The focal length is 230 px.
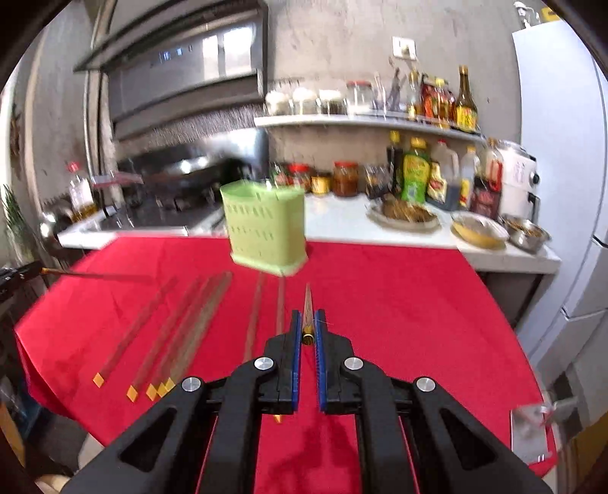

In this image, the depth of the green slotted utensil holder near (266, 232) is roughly 37.4 cm.
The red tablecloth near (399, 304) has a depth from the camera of 32.5 cm.
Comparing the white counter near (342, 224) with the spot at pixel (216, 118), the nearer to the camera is the white counter near (342, 224).
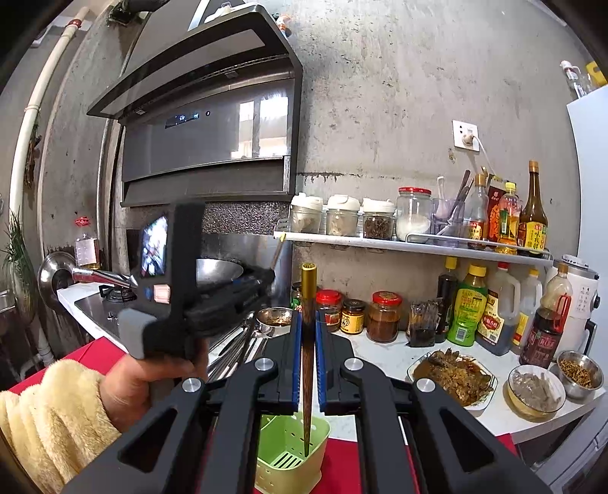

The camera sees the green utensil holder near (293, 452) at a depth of 25.2 cm.
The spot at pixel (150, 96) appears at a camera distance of 59.0 cm.
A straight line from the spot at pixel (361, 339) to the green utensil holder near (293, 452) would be 41.4 cm long.
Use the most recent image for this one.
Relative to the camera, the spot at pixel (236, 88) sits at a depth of 58.6 cm.
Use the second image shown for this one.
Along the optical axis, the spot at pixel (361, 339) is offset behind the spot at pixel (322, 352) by 54.4 cm.
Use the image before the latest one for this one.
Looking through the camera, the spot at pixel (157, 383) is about 20.5 cm away.
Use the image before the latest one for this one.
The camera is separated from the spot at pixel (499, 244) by 45.2 cm.
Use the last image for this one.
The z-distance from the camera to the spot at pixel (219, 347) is 54.2 cm.
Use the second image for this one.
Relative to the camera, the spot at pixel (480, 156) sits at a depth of 50.0 cm.
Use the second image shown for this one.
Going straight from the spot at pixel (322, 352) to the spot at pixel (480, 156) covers 74.2 cm.
